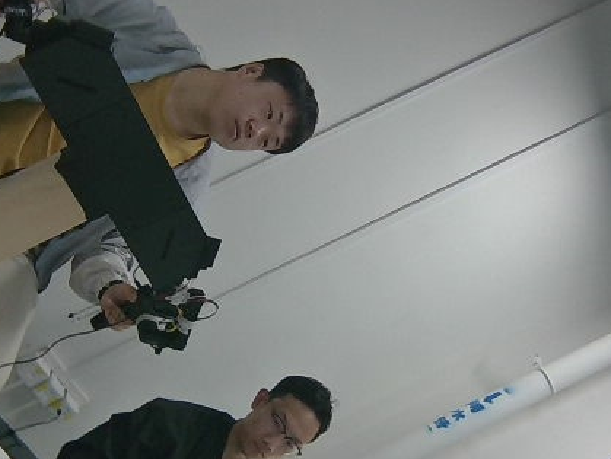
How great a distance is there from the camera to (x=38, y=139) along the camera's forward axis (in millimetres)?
1421

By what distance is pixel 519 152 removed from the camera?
2725mm

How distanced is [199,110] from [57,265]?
0.506 metres

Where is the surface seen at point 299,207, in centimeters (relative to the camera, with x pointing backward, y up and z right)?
(-259.9, 8.3, -2.2)

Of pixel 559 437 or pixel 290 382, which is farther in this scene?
pixel 559 437

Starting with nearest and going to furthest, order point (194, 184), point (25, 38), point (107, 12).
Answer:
point (25, 38), point (107, 12), point (194, 184)

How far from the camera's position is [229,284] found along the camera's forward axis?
8.693 ft

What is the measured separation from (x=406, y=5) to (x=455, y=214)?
0.841m

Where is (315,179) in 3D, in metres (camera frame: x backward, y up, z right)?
(-2.574, 0.186, 0.039)

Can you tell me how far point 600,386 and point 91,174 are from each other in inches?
96.12

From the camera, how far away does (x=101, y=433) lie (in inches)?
68.20

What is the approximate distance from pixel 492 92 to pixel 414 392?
1341 millimetres

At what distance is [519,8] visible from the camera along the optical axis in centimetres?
251.8

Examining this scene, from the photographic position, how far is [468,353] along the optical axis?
3016mm

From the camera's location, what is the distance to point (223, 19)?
7.533 feet

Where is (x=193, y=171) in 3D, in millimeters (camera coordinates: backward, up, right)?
(-1484, 126, -244)

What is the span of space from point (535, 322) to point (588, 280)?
0.297 metres

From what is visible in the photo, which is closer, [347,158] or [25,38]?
[25,38]

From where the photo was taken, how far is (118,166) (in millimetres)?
1040

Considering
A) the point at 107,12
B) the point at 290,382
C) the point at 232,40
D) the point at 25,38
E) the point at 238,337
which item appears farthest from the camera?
the point at 238,337

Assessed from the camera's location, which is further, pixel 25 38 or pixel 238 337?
pixel 238 337

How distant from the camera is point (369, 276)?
9.089 ft

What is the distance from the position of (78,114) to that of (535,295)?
2.438 m
